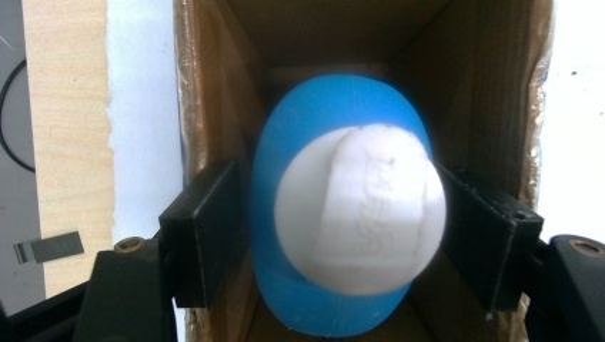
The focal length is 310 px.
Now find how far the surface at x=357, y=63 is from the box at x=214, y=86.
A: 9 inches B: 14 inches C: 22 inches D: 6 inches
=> D
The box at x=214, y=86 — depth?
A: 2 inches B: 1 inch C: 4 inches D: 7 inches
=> C
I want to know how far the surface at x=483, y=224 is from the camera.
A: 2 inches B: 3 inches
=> B
